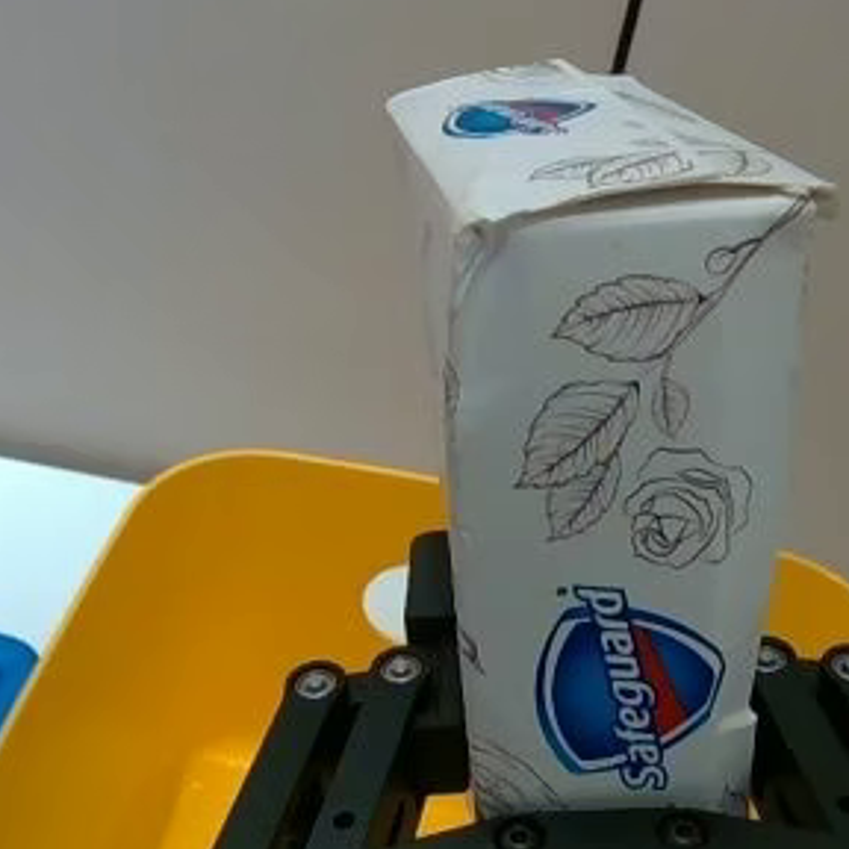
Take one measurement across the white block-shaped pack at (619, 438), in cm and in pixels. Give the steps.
Physical size: about 3.3 cm
Opposite edges: (445, 460), (791, 417)
Size in the image = sqrt((791 - 445)^2 + (460 - 417)^2) = 349 px
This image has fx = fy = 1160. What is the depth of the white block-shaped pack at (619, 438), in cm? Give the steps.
Distance from the camera = focal length * physical size / size in the image = 1160 * 3.3 / 349 = 11.0 cm
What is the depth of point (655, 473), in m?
0.111
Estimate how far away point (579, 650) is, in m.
0.120
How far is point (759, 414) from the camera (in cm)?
11.0
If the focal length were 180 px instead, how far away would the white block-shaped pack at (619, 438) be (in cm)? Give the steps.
Distance from the camera = focal length * physical size / size in the image = 180 * 3.3 / 349 = 1.7 cm
